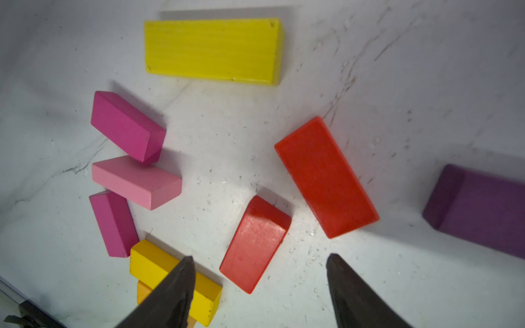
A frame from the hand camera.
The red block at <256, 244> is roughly 2.8 centimeters across.
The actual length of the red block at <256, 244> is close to 6.2 centimeters.
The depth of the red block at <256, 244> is 12.1 centimeters.
